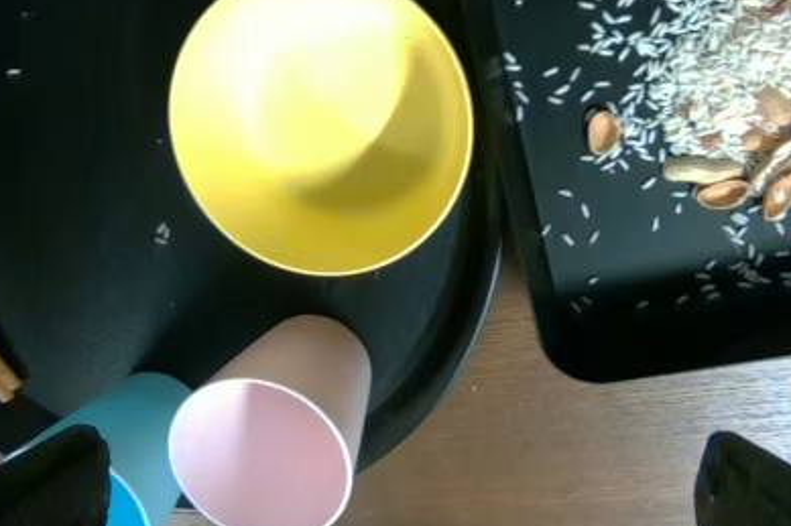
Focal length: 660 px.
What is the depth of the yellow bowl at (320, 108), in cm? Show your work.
Actual size ≈ 13.0 cm
Opposite edges: (208, 8), (431, 231)
Size in pixels = √((431 − 208)² + (231 − 8)²) = 315 px
Depth = focal length × actual size / size in pixels = 660 × 13.0 / 315 = 27.2 cm
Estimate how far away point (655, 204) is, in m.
0.290
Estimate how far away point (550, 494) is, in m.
0.346
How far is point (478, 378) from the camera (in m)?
0.332
